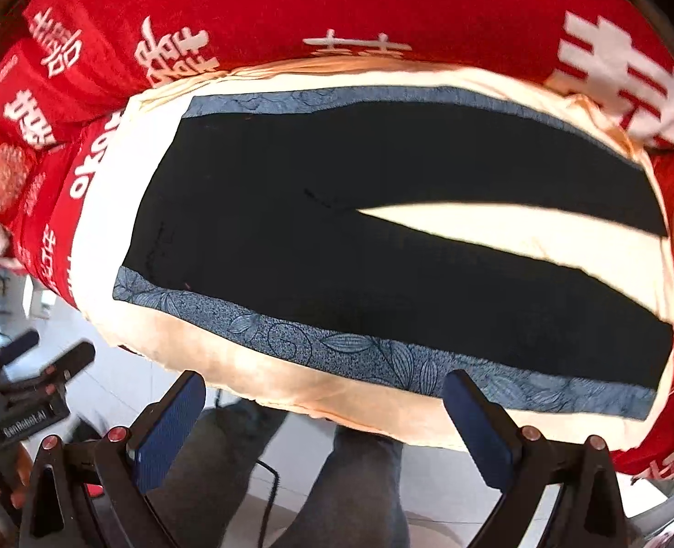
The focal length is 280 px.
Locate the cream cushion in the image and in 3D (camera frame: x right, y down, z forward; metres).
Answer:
(375,415), at (0.044, 0.152, 0.279)

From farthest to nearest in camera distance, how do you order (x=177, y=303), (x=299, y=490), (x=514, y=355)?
(x=299, y=490), (x=177, y=303), (x=514, y=355)

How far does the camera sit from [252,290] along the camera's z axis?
302 mm

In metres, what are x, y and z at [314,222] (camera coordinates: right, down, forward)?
(-0.025, -0.056, 0.306)

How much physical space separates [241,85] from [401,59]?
27.1cm

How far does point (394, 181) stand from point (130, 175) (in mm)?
464

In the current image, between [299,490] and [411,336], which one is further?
[299,490]

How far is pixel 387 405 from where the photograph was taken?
10.74 inches

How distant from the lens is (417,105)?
0.313m

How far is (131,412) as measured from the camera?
3.190ft

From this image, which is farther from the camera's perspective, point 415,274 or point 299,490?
point 299,490

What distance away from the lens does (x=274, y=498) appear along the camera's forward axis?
2.689 ft

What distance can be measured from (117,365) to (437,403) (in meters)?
1.411

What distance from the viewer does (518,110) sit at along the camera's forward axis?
282mm

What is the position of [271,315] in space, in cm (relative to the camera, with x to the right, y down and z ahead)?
(-6.9, 4.3, 29.4)

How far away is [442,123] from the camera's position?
30.1cm

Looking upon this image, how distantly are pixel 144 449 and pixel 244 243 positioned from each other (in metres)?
0.276

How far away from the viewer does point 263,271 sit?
0.304m
